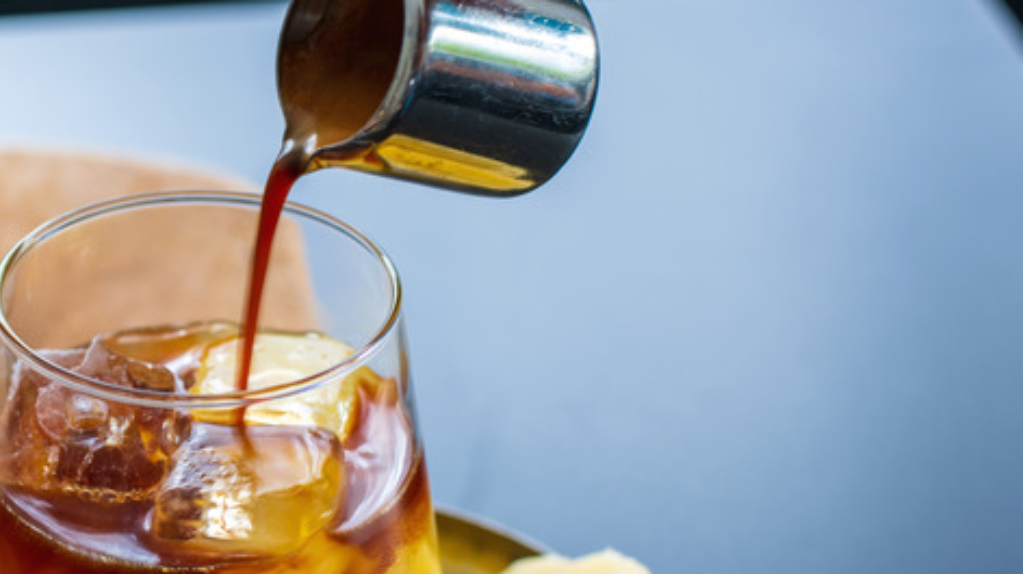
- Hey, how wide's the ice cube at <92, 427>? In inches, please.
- It measures about 1.3 inches.
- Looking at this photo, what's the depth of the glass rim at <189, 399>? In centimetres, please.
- The depth is 44.6 centimetres.
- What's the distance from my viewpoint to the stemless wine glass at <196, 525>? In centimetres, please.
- The stemless wine glass at <196, 525> sits about 46.7 centimetres away.
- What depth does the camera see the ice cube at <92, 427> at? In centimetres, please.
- Roughly 47.0 centimetres.
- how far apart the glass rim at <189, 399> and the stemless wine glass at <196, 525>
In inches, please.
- Around 1.2 inches.
